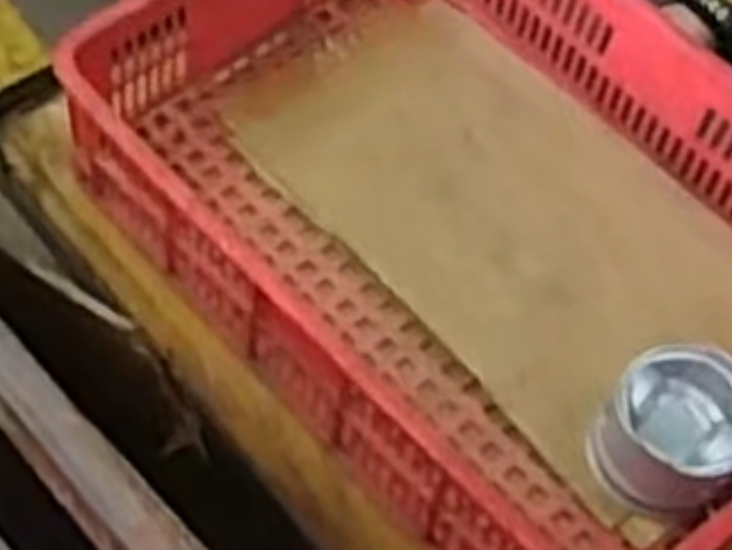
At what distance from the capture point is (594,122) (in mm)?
1352

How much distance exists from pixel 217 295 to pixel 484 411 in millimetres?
228

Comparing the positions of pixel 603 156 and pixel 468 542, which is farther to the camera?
pixel 603 156

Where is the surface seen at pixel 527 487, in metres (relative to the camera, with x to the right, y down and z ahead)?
(0.124, 0.162, 1.174)

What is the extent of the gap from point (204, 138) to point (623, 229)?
0.372 metres

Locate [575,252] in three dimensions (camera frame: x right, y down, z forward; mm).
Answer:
(177, -20, 1286)

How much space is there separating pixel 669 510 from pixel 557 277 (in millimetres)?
225

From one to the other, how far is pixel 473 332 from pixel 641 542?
0.680 feet

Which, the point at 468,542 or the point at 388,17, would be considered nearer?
the point at 468,542

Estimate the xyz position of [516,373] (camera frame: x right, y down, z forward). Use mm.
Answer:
(119, 77, 1209)

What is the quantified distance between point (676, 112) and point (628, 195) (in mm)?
81

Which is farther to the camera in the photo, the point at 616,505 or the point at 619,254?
the point at 619,254

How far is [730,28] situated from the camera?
5.065 ft

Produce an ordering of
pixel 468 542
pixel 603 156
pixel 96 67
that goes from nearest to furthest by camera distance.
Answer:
pixel 468 542 < pixel 96 67 < pixel 603 156

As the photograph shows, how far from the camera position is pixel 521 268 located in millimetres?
1268

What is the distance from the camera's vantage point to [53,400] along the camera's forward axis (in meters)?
0.564

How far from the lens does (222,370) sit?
1201 millimetres

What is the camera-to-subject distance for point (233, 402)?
1195mm

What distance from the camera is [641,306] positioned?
1.274 metres

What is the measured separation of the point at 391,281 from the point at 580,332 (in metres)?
0.160

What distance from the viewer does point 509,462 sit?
1180mm

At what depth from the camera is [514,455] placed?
118.3 cm

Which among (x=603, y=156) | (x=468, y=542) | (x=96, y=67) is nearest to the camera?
(x=468, y=542)
